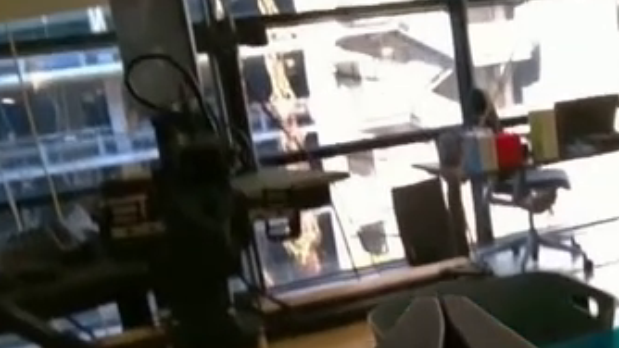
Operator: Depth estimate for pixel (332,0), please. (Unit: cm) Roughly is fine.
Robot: 365 centimetres
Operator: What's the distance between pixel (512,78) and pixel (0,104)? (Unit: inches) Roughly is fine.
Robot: 118 inches
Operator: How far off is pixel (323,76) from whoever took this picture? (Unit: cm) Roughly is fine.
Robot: 370 centimetres
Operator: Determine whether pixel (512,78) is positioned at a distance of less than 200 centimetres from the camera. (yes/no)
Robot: No
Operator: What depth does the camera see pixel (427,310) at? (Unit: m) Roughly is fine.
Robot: 0.09 metres
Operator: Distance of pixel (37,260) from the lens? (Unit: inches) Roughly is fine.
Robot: 43 inches
